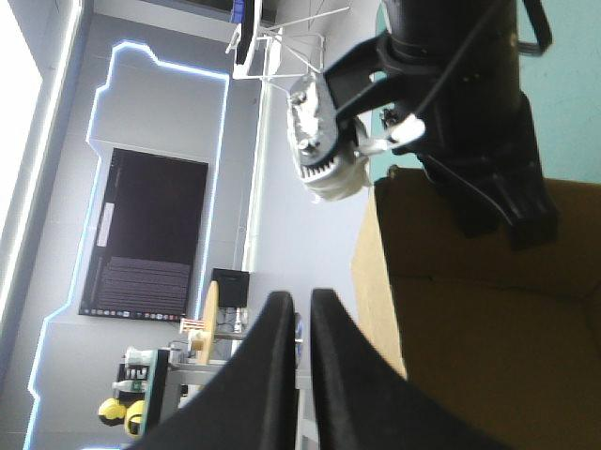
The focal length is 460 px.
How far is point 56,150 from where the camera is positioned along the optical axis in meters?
4.09

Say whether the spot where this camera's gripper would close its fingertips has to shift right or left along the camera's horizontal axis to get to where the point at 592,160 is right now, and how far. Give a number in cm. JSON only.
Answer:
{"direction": "right", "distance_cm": 22.6}

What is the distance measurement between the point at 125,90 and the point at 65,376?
254.2cm

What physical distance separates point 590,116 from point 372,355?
14.62 inches

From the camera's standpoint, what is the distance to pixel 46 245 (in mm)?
3990

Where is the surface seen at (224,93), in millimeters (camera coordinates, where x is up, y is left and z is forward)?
(1062, 699, 4530)

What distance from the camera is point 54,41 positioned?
4051 millimetres

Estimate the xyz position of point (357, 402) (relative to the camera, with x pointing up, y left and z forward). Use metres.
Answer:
(-0.030, -0.009, 0.069)

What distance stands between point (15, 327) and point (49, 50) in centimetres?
234.4

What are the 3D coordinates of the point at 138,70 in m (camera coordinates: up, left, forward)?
(1.237, 1.486, 4.395)

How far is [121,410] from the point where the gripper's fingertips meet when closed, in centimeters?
307.4

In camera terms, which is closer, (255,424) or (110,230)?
(255,424)

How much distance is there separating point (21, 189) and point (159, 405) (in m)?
2.97

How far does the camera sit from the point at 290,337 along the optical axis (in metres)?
0.10

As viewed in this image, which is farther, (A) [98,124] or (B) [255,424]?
(A) [98,124]

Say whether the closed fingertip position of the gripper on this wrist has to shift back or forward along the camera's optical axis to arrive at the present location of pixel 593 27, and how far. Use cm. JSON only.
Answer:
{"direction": "forward", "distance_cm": 25.9}

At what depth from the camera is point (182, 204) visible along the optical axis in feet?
14.15

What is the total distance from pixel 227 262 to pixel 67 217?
4.716 feet

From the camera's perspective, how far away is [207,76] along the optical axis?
4532 millimetres

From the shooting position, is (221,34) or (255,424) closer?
(255,424)

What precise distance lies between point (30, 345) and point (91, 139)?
1.81 m

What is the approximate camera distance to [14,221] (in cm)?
372.0

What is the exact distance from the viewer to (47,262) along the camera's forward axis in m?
3.97

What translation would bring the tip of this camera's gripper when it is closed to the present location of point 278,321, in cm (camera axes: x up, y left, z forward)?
(0.6, 0.5, -2.3)

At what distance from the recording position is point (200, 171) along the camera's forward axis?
439.7 centimetres
